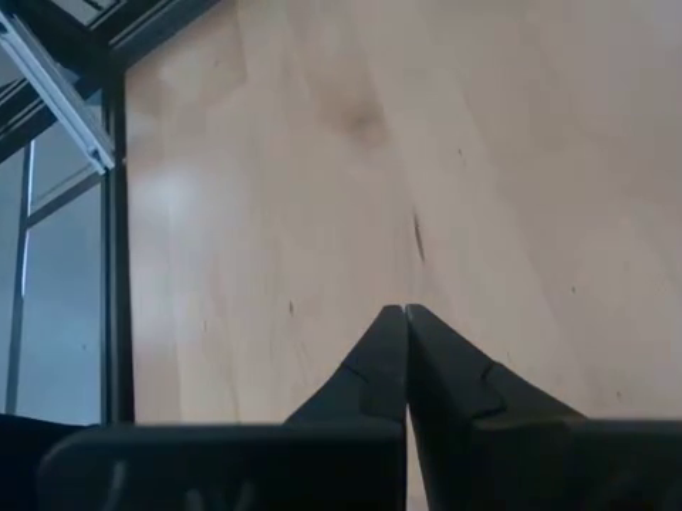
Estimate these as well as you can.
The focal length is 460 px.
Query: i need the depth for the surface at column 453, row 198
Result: It's roughly 25.2 centimeters from the lens.
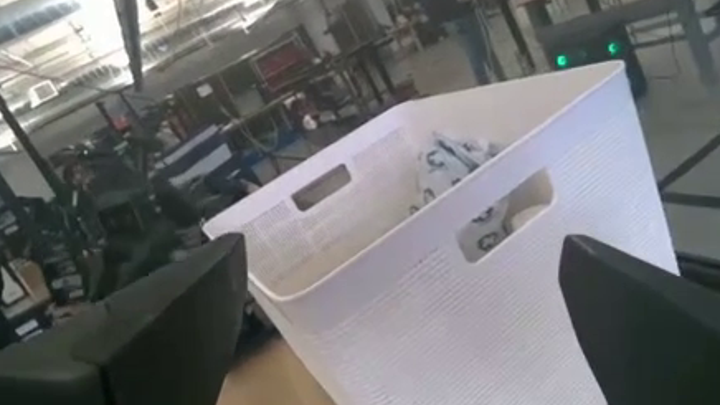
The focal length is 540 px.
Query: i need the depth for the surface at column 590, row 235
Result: It's roughly 36.5 centimeters from the lens.
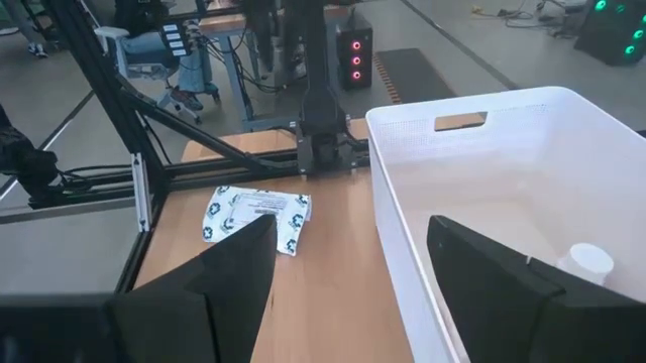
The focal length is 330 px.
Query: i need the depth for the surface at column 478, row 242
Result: It's roughly 8.4 centimeters from the lens.
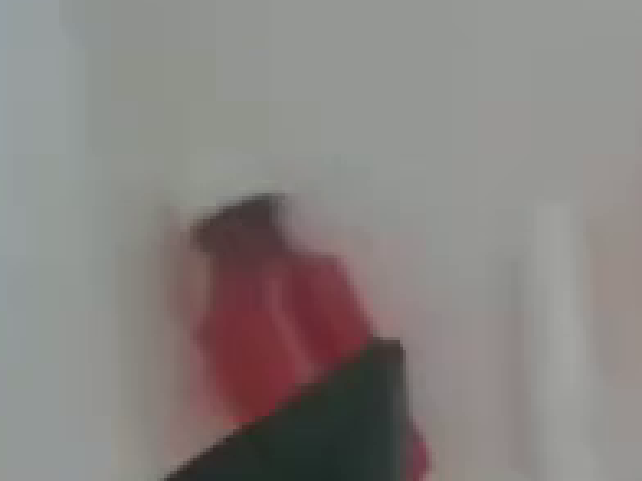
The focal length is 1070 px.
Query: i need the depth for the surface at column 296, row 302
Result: It's roughly 30.0 centimeters from the lens.
